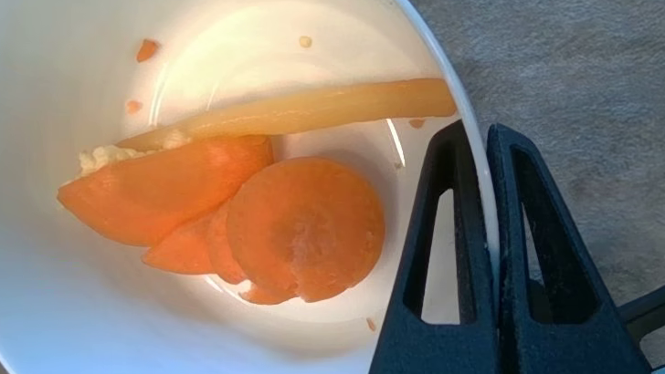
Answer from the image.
The z-distance from the camera to the spot at pixel [75, 54] is 147 mm.
Along the camera's viewing axis, the spot at pixel [357, 146] is 152 mm out.
In camera coordinates, the spot at pixel [76, 119] has a depth of 154 mm.
The image puts the spot at pixel [127, 328] at a depth of 158 mm.
The distance from the camera to the spot at pixel [350, 204] is 143 mm.
The range from the camera to the spot at pixel [303, 266] is 140 mm.
The vector from the spot at pixel [127, 328] to the spot at pixel [76, 119] has a length of 53 mm.
Measured from the camera, the spot at pixel [656, 162] is 674 mm away.
